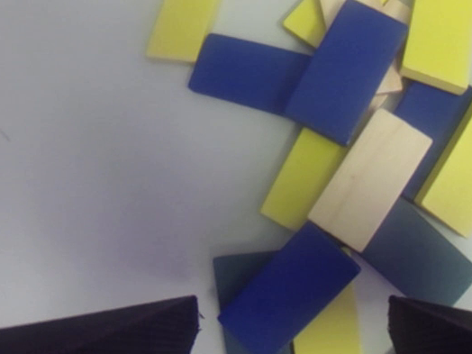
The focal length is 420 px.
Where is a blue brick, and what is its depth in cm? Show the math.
Pixel: (287, 291)
Edge pixels: (263, 267), (314, 318)
Size in the image = sqrt((314 - 263)^2 + (318 - 267)^2) = 72 px
Real size ≈ 2.1 cm
Distance from the camera = focal length * real size / size in the image = 420 * 2.1 / 72 = 12.2 cm
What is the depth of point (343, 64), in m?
0.12
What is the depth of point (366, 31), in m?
0.11
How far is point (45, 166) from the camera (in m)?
0.14
